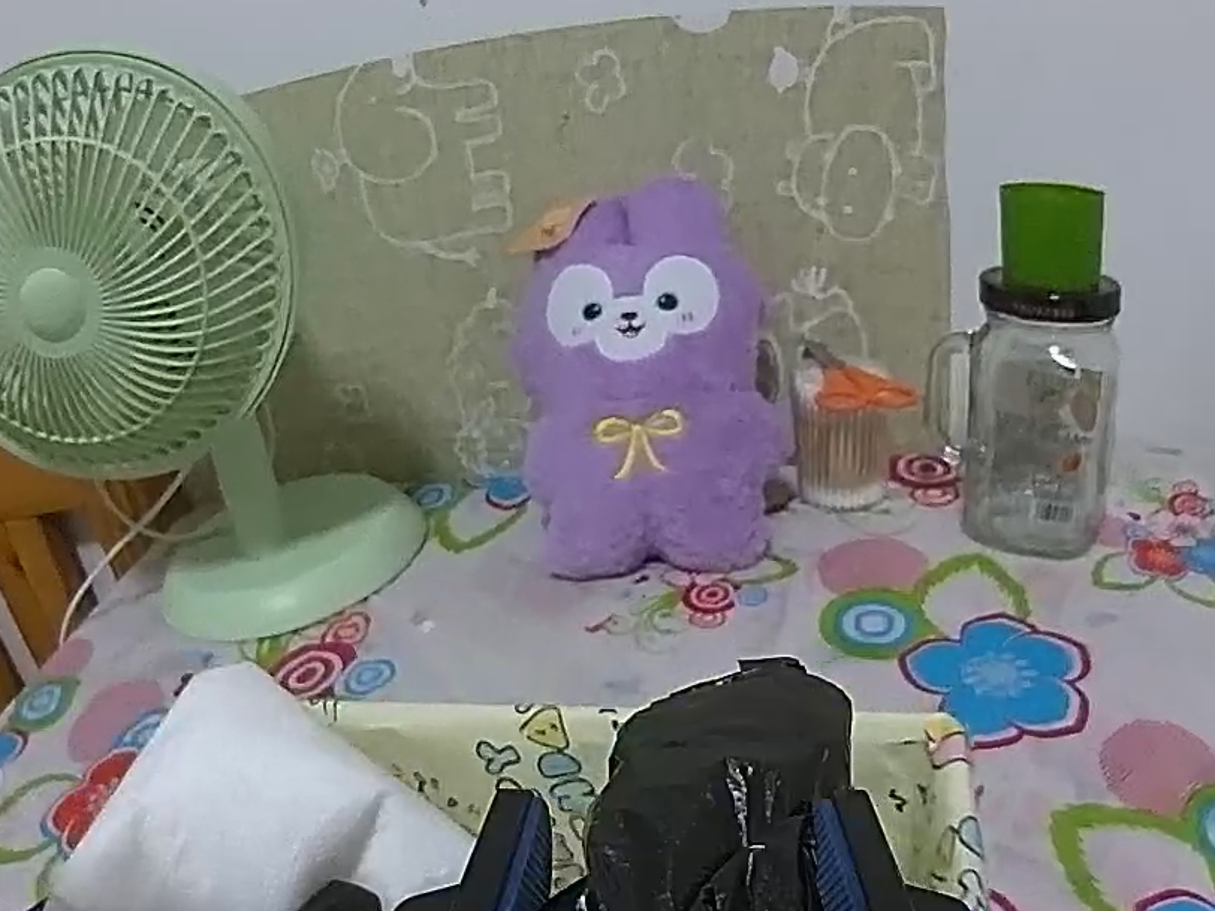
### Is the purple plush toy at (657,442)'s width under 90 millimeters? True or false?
False

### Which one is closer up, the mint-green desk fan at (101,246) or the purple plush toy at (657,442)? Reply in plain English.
Of the mint-green desk fan at (101,246) and the purple plush toy at (657,442), the lower depth value goes to the mint-green desk fan.

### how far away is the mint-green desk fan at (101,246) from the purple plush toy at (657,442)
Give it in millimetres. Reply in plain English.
The Euclidean distance from the purple plush toy at (657,442) to the mint-green desk fan at (101,246) measures 281 millimeters.

